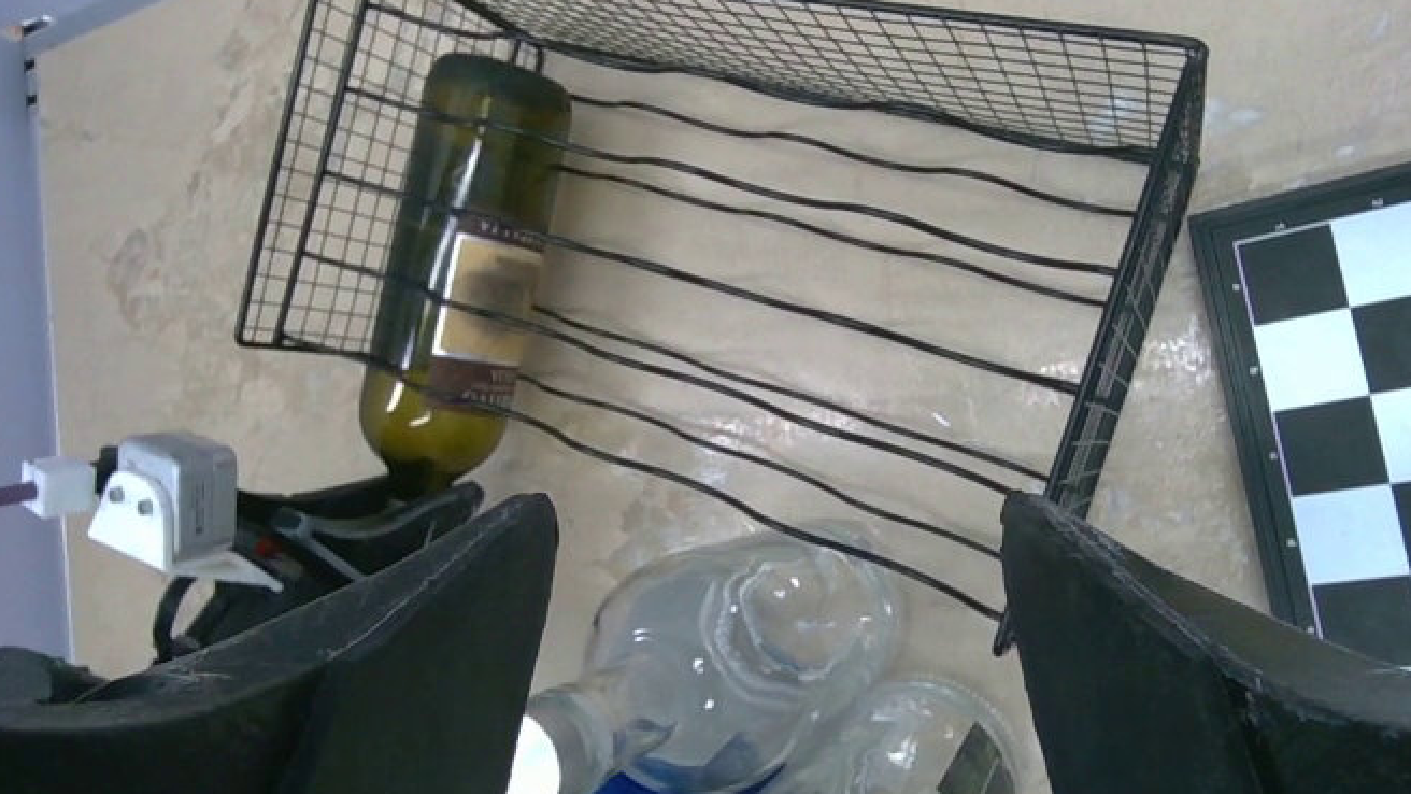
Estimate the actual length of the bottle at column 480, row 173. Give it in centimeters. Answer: 22 cm
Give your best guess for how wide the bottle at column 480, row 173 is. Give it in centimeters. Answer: 7 cm
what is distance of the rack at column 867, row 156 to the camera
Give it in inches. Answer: 18 in
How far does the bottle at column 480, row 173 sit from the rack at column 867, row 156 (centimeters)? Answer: 19 cm
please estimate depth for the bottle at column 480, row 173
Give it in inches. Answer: 18 in
